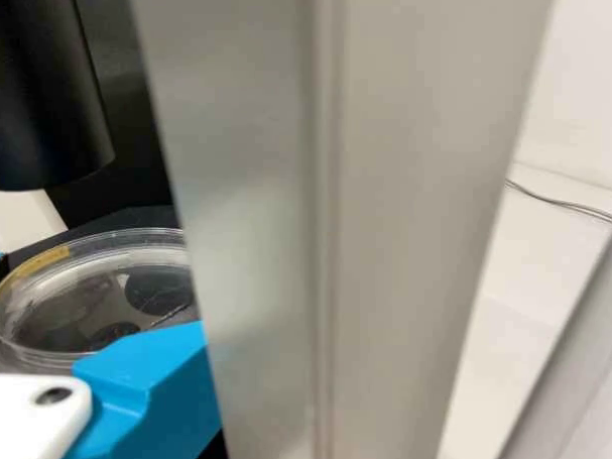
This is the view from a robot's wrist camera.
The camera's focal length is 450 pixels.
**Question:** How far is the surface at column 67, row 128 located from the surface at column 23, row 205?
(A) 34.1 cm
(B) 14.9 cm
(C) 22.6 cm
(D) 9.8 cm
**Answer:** B

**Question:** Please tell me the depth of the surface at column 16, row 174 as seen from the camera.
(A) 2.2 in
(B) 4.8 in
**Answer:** B

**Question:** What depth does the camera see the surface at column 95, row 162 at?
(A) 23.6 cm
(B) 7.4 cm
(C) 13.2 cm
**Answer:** C

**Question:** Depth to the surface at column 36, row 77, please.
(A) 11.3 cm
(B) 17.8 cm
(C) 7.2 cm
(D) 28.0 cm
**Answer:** A

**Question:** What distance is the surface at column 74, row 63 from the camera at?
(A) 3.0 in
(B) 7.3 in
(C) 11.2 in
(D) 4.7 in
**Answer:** D

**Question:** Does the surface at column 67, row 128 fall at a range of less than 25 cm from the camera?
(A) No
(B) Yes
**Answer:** B

